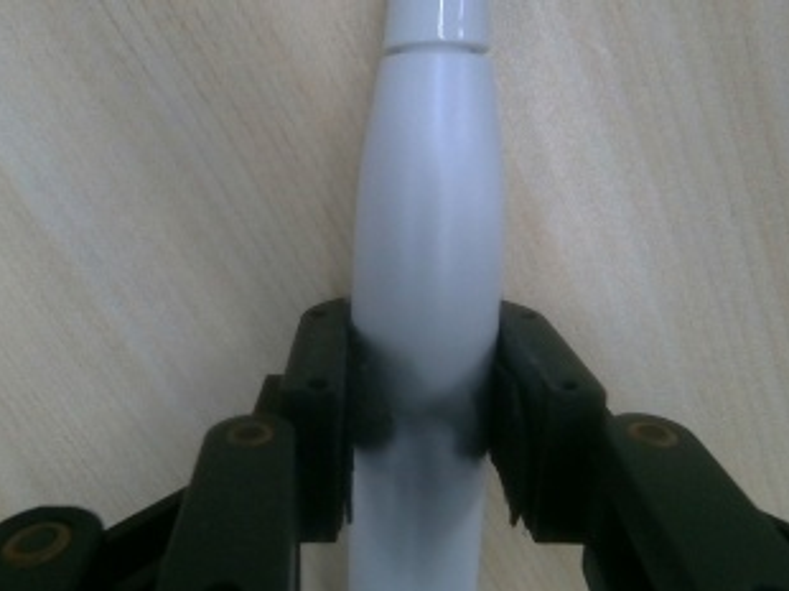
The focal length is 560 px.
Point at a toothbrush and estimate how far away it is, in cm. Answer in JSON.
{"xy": [428, 210], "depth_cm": 7.5}
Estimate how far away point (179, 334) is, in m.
0.114
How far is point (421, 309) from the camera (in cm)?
7.7
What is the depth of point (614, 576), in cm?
6.4
